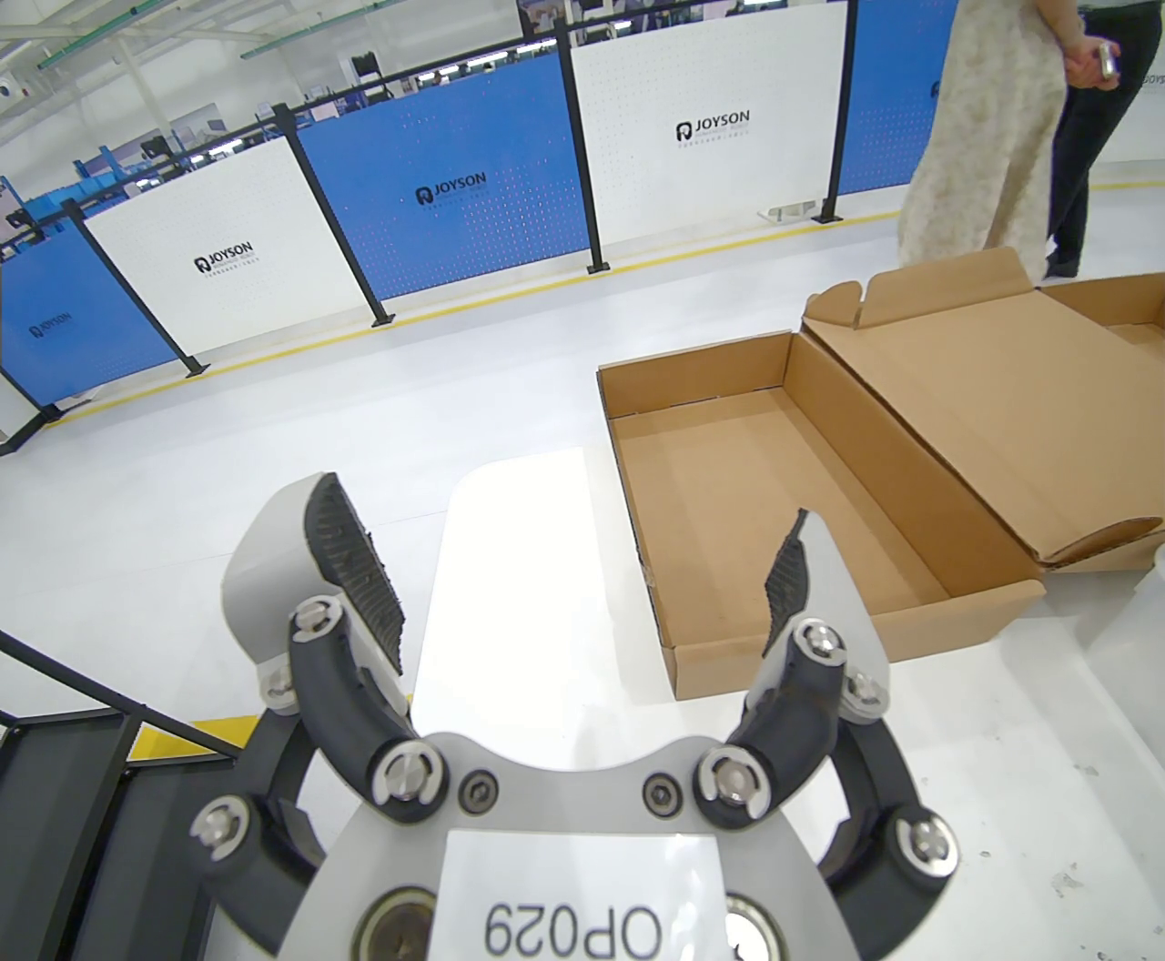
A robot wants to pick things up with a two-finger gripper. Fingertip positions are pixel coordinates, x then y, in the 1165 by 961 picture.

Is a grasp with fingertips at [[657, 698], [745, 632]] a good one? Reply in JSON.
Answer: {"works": true}

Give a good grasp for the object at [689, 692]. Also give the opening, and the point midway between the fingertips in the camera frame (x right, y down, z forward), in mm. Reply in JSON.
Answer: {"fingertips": [[635, 626], [674, 602]], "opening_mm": 34, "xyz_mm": [64, 89, 310]}

